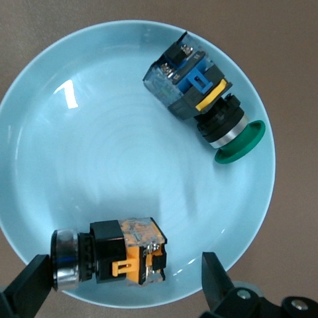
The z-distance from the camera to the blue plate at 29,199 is 16.7 cm.
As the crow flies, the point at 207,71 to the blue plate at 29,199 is 13.9 cm.
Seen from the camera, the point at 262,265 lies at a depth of 20.7 cm.
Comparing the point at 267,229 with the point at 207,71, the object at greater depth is the point at 267,229.
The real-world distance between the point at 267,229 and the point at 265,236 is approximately 0.5 cm.
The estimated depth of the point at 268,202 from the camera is 18.3 cm.
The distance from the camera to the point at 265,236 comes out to 20.6 cm.
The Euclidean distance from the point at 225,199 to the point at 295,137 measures 7.5 cm.
